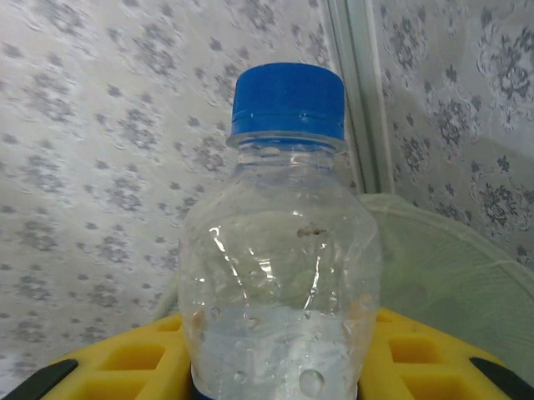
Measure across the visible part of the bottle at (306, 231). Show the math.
Actual size ≈ 4.3 cm
Edges: (184, 231), (377, 231)
Size in pixels = 377 − 184 = 193 px
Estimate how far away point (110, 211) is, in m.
0.404
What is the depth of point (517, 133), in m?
0.235
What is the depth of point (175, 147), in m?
0.387
